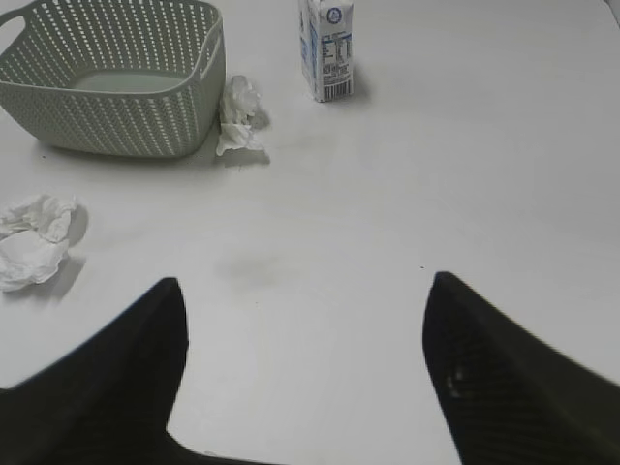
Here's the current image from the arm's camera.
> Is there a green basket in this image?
yes
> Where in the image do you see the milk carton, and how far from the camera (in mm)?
(326, 49), 451 mm
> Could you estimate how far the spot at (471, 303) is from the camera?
100 mm
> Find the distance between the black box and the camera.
I don't see the black box anywhere in the frame.
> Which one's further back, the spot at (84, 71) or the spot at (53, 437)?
the spot at (84, 71)
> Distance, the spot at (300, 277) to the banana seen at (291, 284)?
There isn't a banana in this view.
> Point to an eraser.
I'd need a view that shows the eraser, and this one doesn't.
